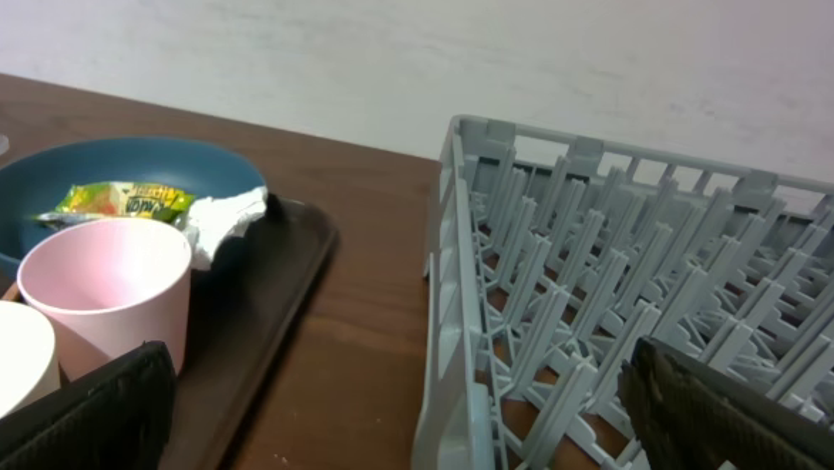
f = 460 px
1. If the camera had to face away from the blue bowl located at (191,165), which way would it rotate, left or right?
right
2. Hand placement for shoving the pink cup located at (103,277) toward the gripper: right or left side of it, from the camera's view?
left
